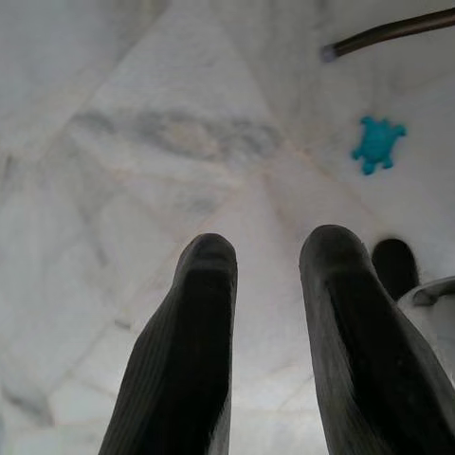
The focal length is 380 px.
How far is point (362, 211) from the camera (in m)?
0.618
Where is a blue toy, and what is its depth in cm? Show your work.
Location: (379, 136)
Endpoints: (364, 173), (386, 120)
Size in the image = sqrt((386 - 364)^2 + (173 - 120)^2) = 57 px
True size ≈ 9.1 cm
Distance = focal length * true size / size in the image = 380 * 9.1 / 57 = 60.7 cm
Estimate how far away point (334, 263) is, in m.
0.077
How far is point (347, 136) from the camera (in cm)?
62.4
